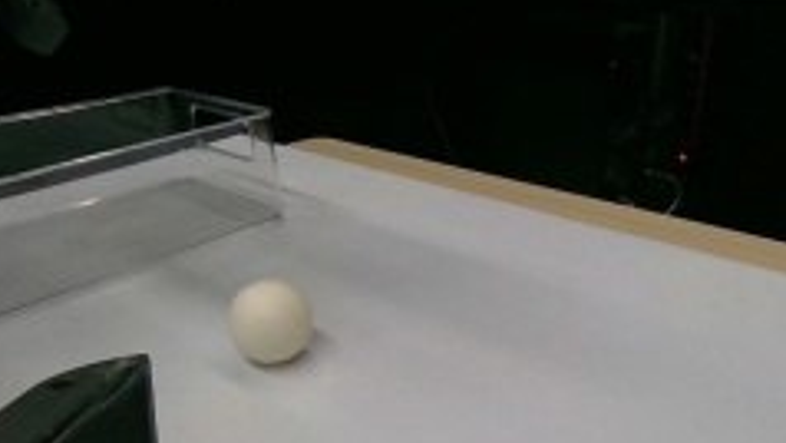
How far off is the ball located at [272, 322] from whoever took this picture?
Somewhere near 33.0 cm.

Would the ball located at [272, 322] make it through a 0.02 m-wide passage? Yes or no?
No.

